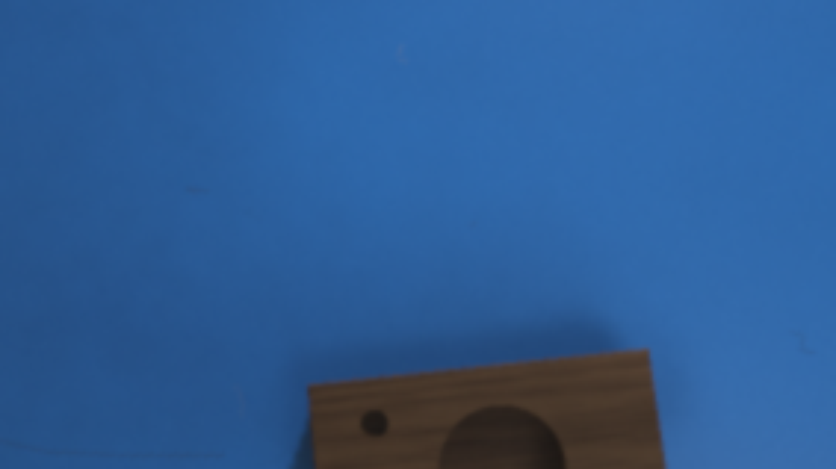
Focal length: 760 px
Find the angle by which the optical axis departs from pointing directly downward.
10 degrees
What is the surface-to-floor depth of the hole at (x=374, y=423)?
0.5 cm
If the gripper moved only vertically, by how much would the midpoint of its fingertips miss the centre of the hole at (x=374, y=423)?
2.7 cm
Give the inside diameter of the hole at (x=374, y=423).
0.6 cm
